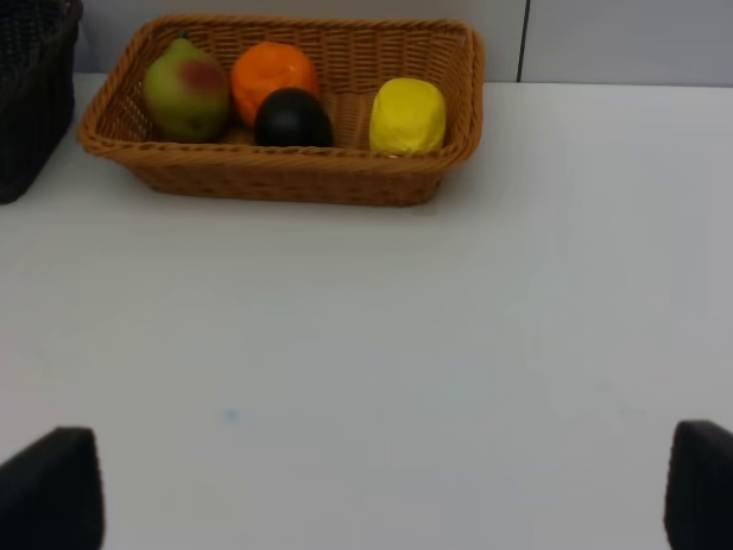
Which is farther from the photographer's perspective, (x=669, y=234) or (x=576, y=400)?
(x=669, y=234)

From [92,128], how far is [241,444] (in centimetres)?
26.0

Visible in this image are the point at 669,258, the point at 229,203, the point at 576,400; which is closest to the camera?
the point at 576,400

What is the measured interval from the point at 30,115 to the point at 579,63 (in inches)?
18.03

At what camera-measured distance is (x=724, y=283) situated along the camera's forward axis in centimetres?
48.5

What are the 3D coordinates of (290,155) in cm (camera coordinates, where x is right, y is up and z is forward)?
(-5.3, 8.3, 49.5)

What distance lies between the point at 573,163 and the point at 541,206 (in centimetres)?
6.0

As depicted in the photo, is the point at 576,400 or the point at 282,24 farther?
the point at 282,24

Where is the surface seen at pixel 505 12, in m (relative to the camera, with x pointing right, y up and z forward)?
(0.118, 0.223, 0.615)

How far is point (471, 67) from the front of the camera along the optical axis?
0.56 meters

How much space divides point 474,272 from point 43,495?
0.42 metres

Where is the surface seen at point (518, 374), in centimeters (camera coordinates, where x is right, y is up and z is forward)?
(9.4, -6.2, 44.2)

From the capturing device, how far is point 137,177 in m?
0.59

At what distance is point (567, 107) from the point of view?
63.2cm

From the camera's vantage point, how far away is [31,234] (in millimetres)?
552

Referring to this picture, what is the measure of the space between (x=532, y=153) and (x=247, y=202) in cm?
23.5

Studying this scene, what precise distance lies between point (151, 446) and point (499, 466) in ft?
0.66

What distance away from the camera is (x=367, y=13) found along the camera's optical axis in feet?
2.06

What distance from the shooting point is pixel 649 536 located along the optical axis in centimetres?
37.0

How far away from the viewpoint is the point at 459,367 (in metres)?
0.45

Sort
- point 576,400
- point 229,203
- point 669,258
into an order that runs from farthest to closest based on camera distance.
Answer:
point 229,203 > point 669,258 > point 576,400

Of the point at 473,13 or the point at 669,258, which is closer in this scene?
the point at 669,258

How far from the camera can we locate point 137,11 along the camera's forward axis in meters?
0.65
